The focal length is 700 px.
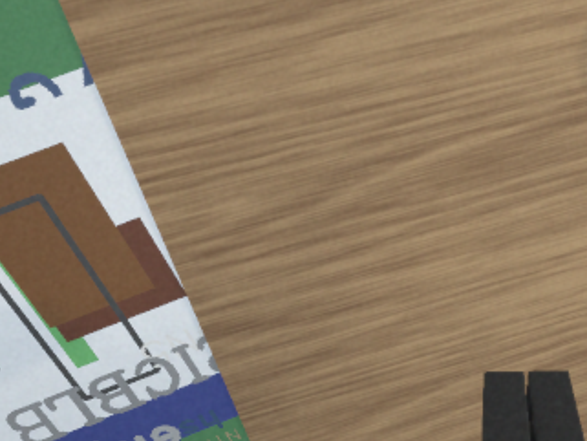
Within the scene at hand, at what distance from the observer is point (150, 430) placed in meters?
0.197

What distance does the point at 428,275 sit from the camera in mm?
178

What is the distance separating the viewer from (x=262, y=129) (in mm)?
157

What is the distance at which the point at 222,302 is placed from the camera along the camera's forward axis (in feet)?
0.586

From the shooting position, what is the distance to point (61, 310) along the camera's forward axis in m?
0.178
